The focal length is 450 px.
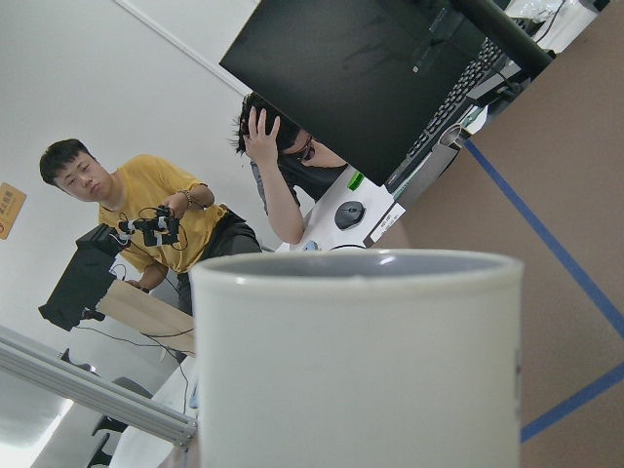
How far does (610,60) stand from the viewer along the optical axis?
498 millimetres

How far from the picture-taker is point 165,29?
7.610 ft

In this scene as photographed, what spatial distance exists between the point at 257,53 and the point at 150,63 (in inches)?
79.57

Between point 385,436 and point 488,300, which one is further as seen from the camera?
point 488,300

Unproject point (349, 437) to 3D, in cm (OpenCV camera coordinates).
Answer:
(0.8, 4.5, 9.9)

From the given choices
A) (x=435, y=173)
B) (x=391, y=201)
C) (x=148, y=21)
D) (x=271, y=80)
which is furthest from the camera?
(x=148, y=21)

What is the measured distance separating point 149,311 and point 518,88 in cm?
137.7

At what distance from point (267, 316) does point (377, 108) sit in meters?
0.654

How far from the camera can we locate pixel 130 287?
1.629 metres

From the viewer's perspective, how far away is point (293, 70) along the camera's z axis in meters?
0.659

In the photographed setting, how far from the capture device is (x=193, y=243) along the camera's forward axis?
201.0 centimetres

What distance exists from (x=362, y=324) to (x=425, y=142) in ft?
3.036

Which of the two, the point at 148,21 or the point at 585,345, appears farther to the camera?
the point at 148,21

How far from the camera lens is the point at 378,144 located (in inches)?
28.61

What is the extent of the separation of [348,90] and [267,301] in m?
0.635

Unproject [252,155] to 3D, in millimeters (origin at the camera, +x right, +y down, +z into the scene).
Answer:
(-169, -214, 1249)

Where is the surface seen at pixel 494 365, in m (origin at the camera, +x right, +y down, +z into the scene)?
(0.049, 0.036, 0.122)

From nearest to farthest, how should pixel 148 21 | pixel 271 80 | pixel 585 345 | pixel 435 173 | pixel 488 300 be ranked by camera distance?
pixel 488 300 → pixel 585 345 → pixel 271 80 → pixel 435 173 → pixel 148 21

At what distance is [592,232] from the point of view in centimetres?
39.7

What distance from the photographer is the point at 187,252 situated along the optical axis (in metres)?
2.009

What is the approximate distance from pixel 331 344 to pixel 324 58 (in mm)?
634

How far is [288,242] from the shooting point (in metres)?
1.406

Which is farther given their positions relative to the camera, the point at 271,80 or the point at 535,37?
the point at 535,37
